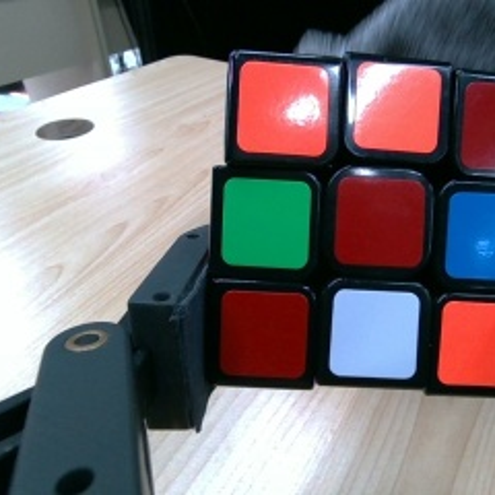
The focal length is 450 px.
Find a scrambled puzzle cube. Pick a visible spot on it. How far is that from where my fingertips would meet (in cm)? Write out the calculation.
Where the fingertips would meet: pixel (353, 273), depth ~ 11.2 cm
Scrambled puzzle cube: pixel (382, 176), depth ~ 8.3 cm
Ahead = object depth - fingertip depth = 8.3 - 11.2 = -2.9 cm
Right of the fingertips ~ 0.3 cm
Down from the fingertips ~ -2.0 cm
Distance = sqrt(ahead**2 + right**2 + down**2) = sqrt((-2.9)**2 + 0.3**2 + (-2.0)**2) = 3.5 cm
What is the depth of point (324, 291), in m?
0.084
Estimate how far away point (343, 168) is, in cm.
8.4
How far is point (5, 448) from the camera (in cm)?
6.3
